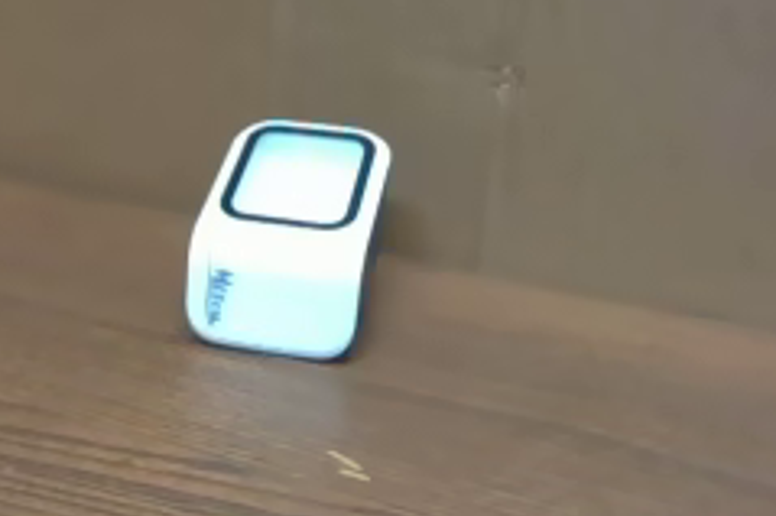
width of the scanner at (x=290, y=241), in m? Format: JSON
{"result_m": 0.092}
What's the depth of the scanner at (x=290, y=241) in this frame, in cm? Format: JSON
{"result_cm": 52.8}
